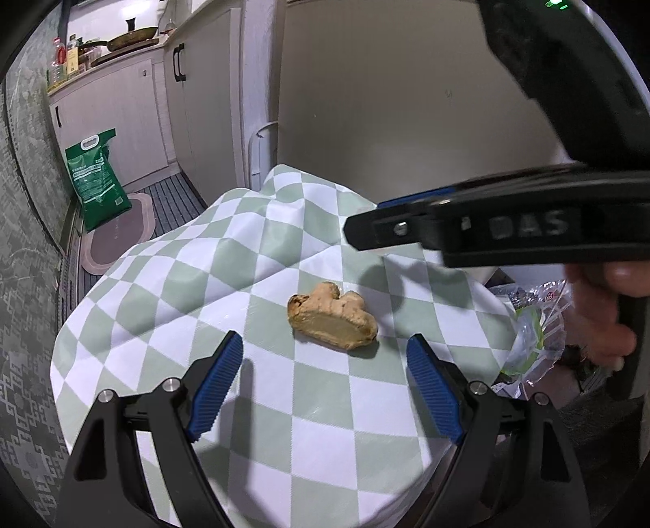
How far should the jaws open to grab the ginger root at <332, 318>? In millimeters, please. 27mm
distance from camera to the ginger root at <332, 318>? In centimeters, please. 12.4cm
